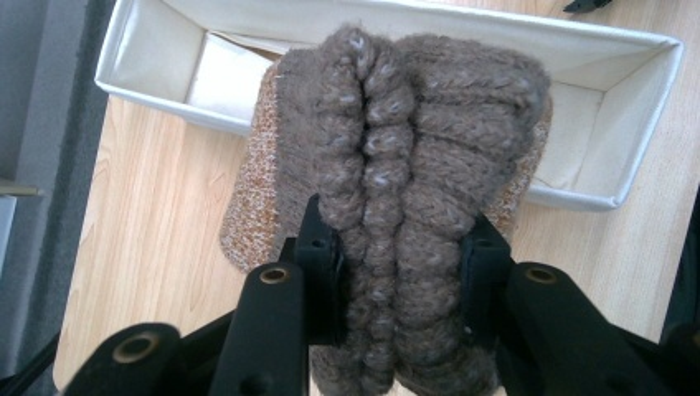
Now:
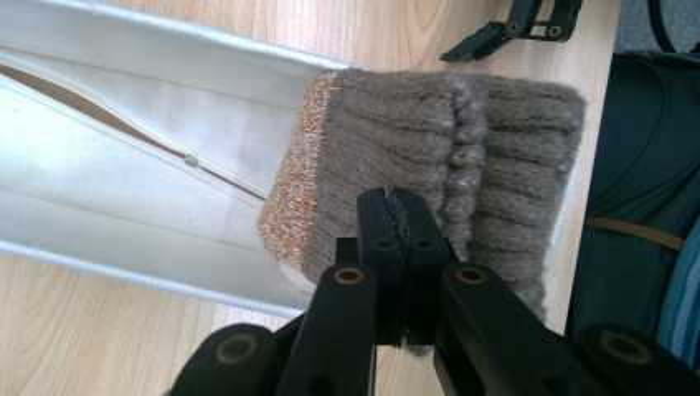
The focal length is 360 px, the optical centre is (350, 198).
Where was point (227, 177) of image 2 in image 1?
hidden
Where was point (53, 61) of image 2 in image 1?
[279, 40]
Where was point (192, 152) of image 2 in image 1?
hidden
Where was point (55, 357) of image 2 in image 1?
hidden
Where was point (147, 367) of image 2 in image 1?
hidden
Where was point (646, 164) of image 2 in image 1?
out of view
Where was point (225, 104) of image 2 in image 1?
hidden
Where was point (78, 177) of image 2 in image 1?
hidden
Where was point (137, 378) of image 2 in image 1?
hidden
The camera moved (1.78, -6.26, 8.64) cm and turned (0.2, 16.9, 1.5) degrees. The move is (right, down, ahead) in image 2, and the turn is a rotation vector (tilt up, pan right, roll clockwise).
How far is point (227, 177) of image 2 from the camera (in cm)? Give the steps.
Match in image 1: hidden, so can't triangulate
Estimated depth ~ 23.6 cm
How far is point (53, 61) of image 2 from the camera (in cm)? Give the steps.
Match in image 1: (279, 40)
Lens distortion: small
With the camera's turn undone = (279, 40) rotated by (-0.2, -16.9, -1.5) degrees = (154, 27)
Shift in x = 154 - 53 = 101 px
Pixels from centre = 154 - 350 = -196 px
Depth = (focal length * move right - pixels from centre * move ahead) / shift = (360 * 1.78 - (-196) * 8.64) / 101 = (640.8 - (-1693.44)) / 101 = 2334.24 / 101 = 23.1 cm
